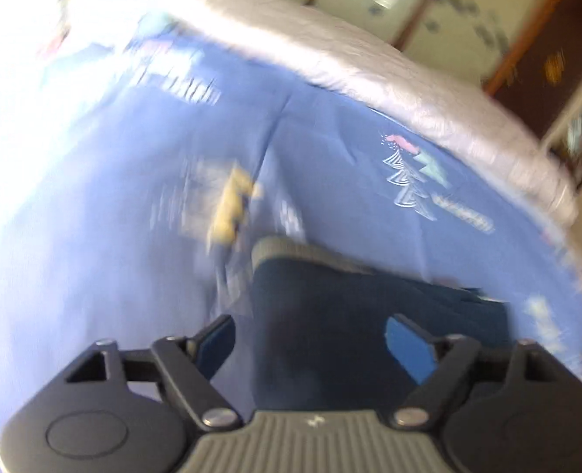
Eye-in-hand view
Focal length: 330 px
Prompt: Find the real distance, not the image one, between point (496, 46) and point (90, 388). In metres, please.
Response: 2.461 m

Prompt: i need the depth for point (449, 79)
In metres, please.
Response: 1.214 m

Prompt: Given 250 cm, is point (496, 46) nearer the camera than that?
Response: yes

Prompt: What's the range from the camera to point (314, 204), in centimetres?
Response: 41.9 cm

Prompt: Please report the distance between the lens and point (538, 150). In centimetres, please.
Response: 94.2 cm

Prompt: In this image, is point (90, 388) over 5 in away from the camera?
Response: no

